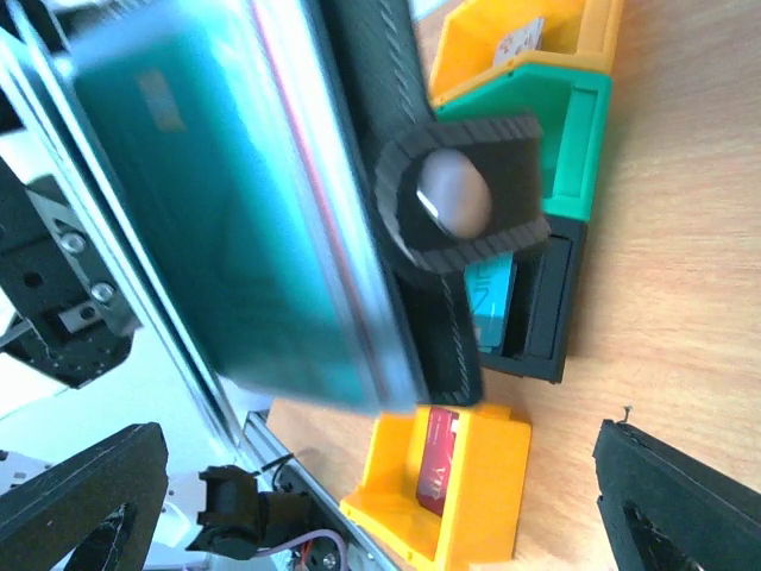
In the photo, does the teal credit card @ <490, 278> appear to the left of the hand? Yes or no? No.
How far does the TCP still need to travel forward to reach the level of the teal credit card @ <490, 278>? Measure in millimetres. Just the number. 311
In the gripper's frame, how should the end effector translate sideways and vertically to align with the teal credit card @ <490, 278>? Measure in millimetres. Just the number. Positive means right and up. [99, -109]
